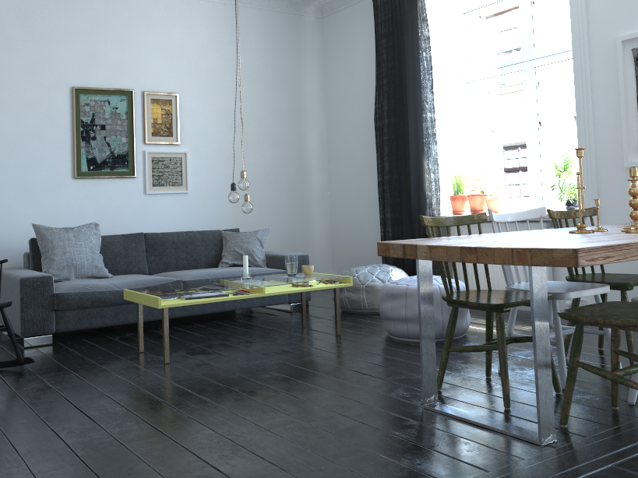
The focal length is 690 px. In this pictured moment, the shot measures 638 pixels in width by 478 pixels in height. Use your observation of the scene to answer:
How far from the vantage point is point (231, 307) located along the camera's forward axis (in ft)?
18.3

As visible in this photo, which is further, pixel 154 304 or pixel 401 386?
pixel 154 304

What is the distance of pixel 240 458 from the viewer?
2.52m

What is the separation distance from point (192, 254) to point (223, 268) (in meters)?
0.35

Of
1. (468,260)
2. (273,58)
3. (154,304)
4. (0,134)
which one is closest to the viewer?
(468,260)

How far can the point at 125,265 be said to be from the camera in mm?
5778

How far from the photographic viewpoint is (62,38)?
19.2 ft

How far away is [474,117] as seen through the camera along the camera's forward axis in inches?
251

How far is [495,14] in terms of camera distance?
607 cm

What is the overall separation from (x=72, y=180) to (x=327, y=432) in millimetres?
4052

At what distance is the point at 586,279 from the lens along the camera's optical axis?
149 inches

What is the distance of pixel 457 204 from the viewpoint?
6196 millimetres

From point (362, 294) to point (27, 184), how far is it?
2962 millimetres

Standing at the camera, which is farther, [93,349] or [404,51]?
[404,51]

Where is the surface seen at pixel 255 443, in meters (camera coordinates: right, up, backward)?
(-0.24, -0.77, -2.67)

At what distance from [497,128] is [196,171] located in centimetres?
285

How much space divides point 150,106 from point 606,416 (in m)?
4.81

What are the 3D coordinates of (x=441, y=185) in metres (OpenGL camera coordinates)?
(1.13, 0.49, -6.34)

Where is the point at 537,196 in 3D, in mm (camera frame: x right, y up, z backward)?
(1850, 363, -5844)

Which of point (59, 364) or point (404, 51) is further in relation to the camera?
point (404, 51)

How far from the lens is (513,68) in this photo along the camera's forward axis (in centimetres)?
594

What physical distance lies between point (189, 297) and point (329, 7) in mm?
4316

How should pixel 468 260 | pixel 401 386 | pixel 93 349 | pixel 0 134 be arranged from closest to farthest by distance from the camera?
pixel 468 260 → pixel 401 386 → pixel 93 349 → pixel 0 134
